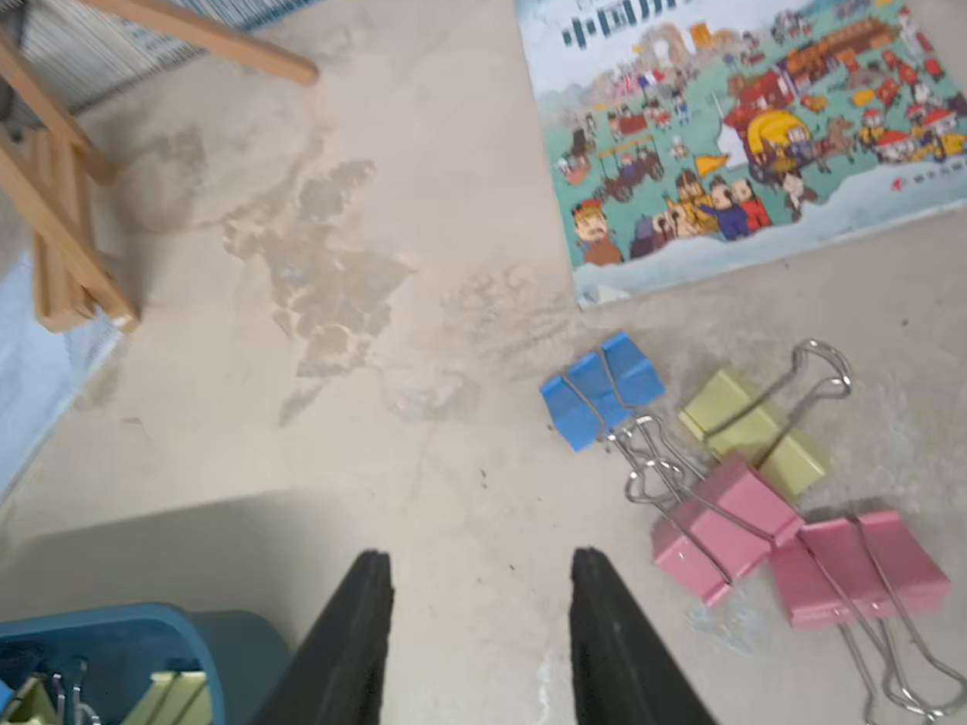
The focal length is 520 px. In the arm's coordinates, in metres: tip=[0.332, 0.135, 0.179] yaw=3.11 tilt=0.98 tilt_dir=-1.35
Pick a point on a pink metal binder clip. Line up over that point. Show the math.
Pink metal binder clip: at (856, 574)
Where the gripper would land: (606, 578)
Offset right in the image ≈ 0.092 m
Offset up in the image ≈ 0.002 m
Image right, in the arm's axes = (cos(yaw), sin(yaw)) = (cos(3.11), sin(3.11)) = (-1.000, 0.032)
Image up, in the arm's axes = (-sin(yaw), cos(yaw)) = (-0.032, -1.000)
Move = offset right * image right + offset up * image up = 0.092 * (-1.000, 0.032) + 0.002 * (-0.032, -1.000) = (-0.092, 0.001) m
Goal = tip + move = (0.332, 0.135) + (-0.092, 0.001) = (0.240, 0.136) m
Length of the move = sqrt((-0.092)^2 + 0.001^2) = 0.092 m
Lined up to begin with (within 0.02 m)? 0.092 >= 0.02, so no
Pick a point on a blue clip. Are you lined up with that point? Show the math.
Blue clip: at (635, 377)
Where the gripper would land: (606, 578)
Offset right in the image ≈ 0.025 m
Offset up in the image ≈ 0.076 m
Image right, in the arm's axes = (cos(yaw), sin(yaw)) = (cos(3.11), sin(3.11)) = (-1.000, 0.032)
Image up, in the arm's axes = (-sin(yaw), cos(yaw)) = (-0.032, -1.000)
Move = offset right * image right + offset up * image up = 0.025 * (-1.000, 0.032) + 0.076 * (-0.032, -1.000) = (-0.027, -0.075) m
Goal = tip + move = (0.332, 0.135) + (-0.027, -0.075) = (0.305, 0.060) m
Length of the move = sqrt((-0.027)^2 + (-0.075)^2) = 0.080 m
Lined up (within 0.02 m)? 0.080 >= 0.02, so no
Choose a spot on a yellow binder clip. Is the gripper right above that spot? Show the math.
Yellow binder clip: at (732, 419)
Where the gripper would land: (606, 578)
Offset right in the image ≈ 0.061 m
Offset up in the image ≈ 0.056 m
Image right, in the arm's axes = (cos(yaw), sin(yaw)) = (cos(3.11), sin(3.11)) = (-1.000, 0.032)
Image up, in the arm's axes = (-sin(yaw), cos(yaw)) = (-0.032, -1.000)
Move = offset right * image right + offset up * image up = 0.061 * (-1.000, 0.032) + 0.056 * (-0.032, -1.000) = (-0.063, -0.054) m
Goal = tip + move = (0.332, 0.135) + (-0.063, -0.054) = (0.269, 0.081) m
Length of the move = sqrt((-0.063)^2 + (-0.054)^2) = 0.083 m
Lined up (within 0.02 m)? 0.083 >= 0.02, so no
